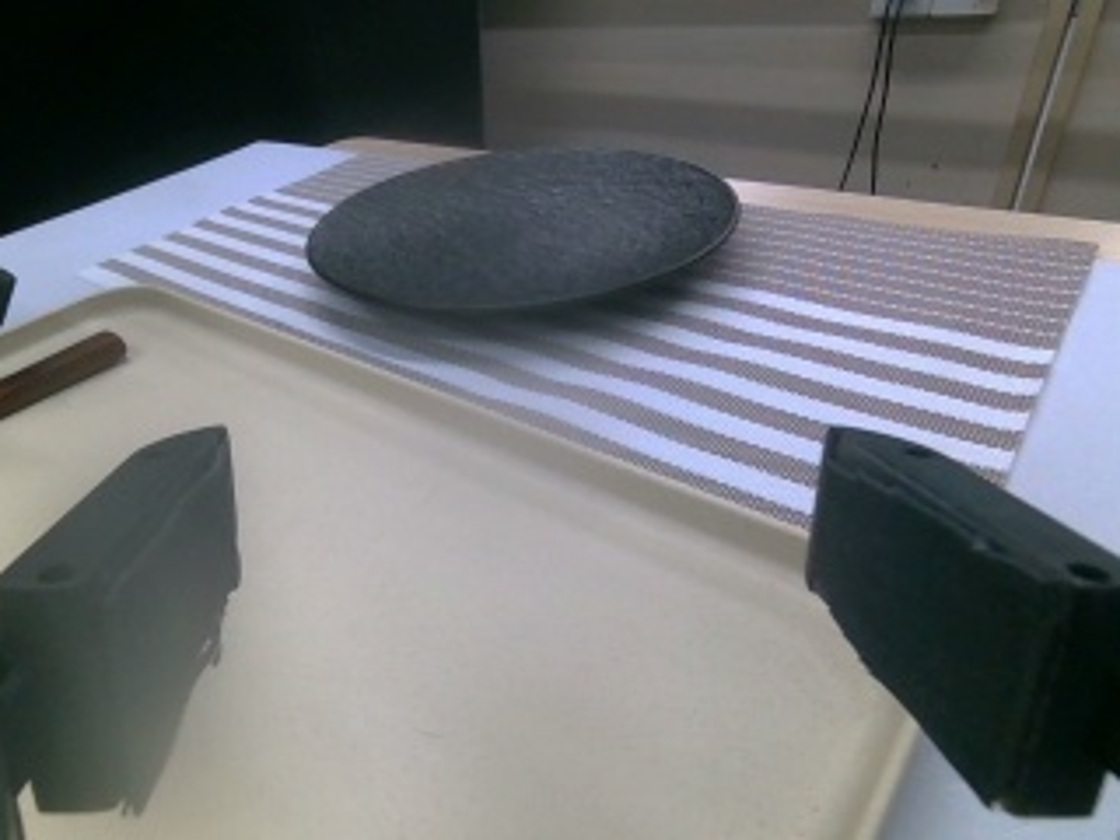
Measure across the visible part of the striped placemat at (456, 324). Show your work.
Physical span ≈ 43.0 cm
Edge pixels: (98, 281), (1036, 395)
Span in the image = √((1036 − 98)² + (395 − 281)²) = 945 px
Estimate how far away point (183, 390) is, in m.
0.307
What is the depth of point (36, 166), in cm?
82.1
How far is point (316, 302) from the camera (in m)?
0.366
